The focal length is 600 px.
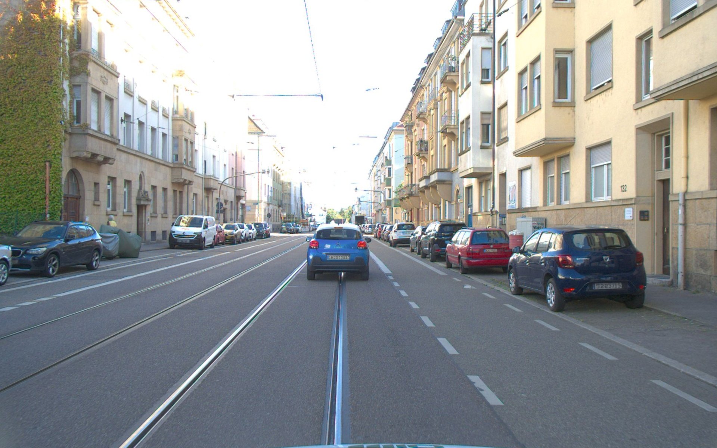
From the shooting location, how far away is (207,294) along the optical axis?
13.2 metres

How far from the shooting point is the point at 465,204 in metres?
38.5

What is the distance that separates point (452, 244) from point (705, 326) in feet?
41.6

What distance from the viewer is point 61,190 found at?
2589cm

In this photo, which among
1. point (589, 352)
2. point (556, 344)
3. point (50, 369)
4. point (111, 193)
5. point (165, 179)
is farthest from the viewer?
point (165, 179)

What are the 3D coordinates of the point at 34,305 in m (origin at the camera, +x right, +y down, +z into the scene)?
(-6.31, 1.55, 11.54)

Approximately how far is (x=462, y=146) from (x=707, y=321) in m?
25.6

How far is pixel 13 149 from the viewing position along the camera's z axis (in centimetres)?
2579

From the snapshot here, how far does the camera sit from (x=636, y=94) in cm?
1591

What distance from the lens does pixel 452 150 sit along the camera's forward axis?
4278 centimetres

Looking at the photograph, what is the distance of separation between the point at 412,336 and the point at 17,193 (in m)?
23.6

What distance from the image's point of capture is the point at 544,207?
23.0m

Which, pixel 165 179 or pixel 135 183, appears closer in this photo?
pixel 135 183

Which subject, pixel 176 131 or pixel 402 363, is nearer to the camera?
pixel 402 363

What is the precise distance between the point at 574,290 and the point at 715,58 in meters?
4.78

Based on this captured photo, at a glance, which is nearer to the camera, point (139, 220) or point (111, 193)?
point (111, 193)

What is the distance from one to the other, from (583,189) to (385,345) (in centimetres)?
1378

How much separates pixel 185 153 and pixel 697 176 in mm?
36952

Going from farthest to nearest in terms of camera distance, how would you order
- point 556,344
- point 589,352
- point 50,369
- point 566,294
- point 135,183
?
1. point 135,183
2. point 566,294
3. point 556,344
4. point 589,352
5. point 50,369

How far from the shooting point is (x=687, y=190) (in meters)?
13.4

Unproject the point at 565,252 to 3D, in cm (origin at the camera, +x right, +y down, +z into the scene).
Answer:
(367, 56, 1098)

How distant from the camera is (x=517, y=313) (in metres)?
10.8

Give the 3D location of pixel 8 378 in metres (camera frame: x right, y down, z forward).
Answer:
(-3.59, 1.52, 6.08)
